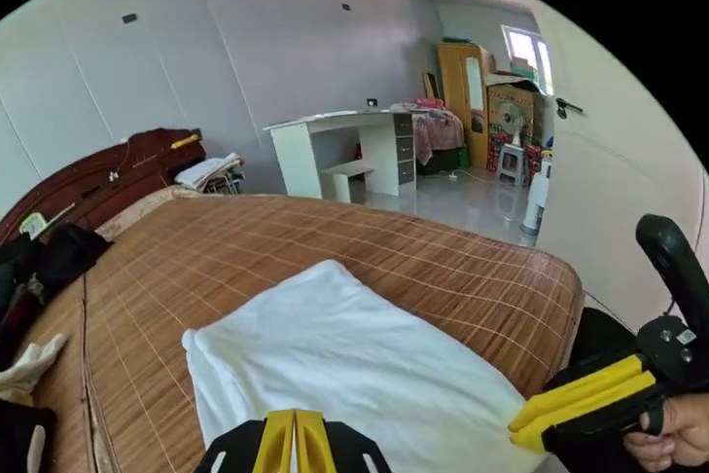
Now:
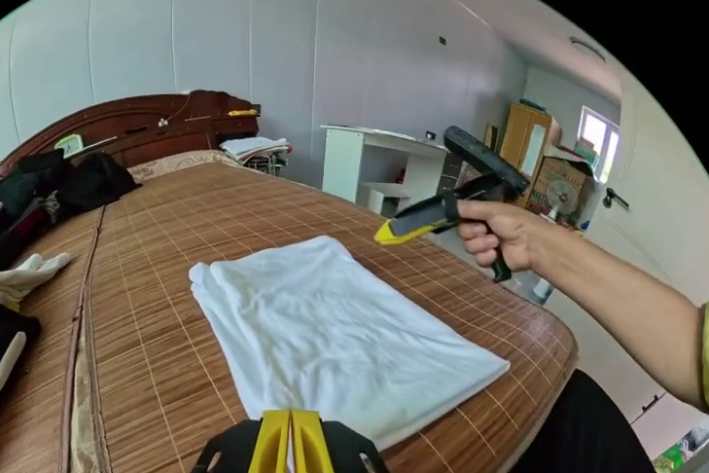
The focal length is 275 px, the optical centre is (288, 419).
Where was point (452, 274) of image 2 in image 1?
[430, 242]
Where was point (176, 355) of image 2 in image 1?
[178, 416]
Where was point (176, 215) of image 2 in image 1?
[150, 267]
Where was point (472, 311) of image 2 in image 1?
[459, 278]
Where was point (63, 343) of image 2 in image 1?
[78, 426]
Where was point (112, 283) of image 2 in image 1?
[107, 356]
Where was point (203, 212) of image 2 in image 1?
[174, 256]
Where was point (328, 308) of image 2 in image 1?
[309, 326]
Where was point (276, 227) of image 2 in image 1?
[245, 250]
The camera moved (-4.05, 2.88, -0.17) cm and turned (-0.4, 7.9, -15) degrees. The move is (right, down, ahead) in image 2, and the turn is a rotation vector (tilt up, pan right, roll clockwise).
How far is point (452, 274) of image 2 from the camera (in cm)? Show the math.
Match in image 1: (430, 242)
Lens distortion: too large to triangulate
Estimated depth ≈ 42.0 cm
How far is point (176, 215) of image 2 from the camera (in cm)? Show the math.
Match in image 1: (150, 267)
Lens distortion: too large to triangulate
Estimated depth ≈ 60.2 cm
